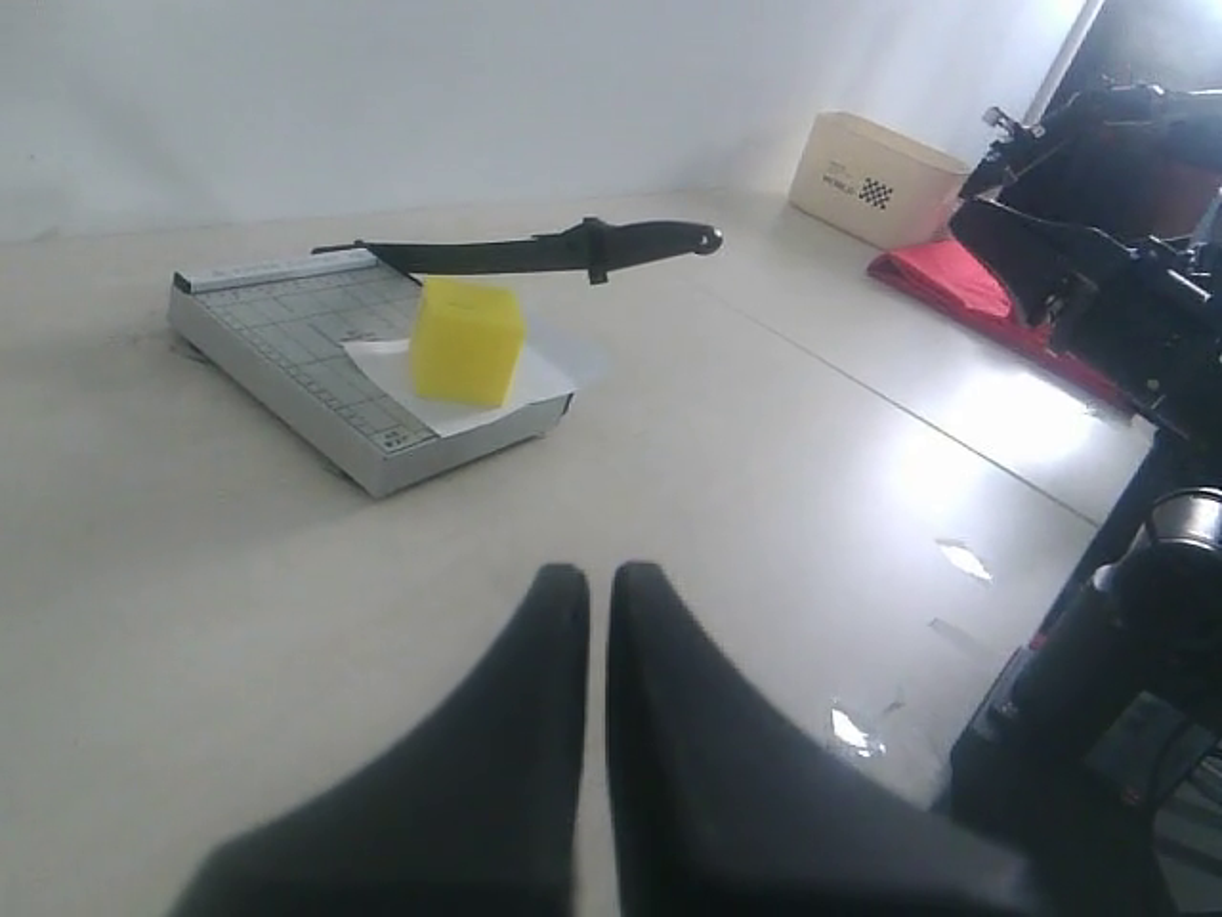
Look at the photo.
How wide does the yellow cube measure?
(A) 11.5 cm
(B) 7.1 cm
B
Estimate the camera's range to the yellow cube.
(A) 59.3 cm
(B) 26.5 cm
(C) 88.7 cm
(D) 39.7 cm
A
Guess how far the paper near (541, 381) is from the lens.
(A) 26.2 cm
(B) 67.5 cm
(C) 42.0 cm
B
